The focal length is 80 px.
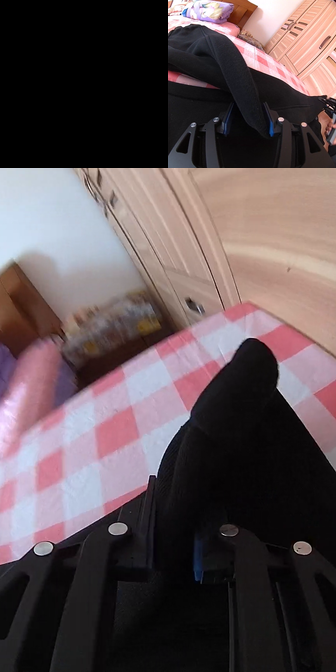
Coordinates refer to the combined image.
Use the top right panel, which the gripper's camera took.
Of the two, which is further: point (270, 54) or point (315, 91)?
point (270, 54)

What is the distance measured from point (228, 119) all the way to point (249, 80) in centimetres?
4.7

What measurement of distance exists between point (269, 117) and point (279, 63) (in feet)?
1.414

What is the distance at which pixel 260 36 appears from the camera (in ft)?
4.766

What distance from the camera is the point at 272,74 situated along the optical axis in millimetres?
312

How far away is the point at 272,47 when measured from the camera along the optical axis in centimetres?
126.2

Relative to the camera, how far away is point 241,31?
128.5 cm

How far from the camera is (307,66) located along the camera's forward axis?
0.564 metres

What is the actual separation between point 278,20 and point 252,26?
0.545 metres

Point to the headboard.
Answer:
(244, 11)

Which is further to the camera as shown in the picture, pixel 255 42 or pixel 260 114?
pixel 255 42

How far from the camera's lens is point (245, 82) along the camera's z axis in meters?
0.079

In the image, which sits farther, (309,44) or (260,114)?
(309,44)

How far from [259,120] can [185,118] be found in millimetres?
94

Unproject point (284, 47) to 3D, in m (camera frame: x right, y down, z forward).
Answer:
(0.451, -0.504, 0.953)

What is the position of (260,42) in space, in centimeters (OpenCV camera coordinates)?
(18.0, -90.1, 154.6)

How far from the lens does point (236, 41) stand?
319 millimetres

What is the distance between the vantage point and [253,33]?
140.5 cm

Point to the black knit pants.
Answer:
[200,51]
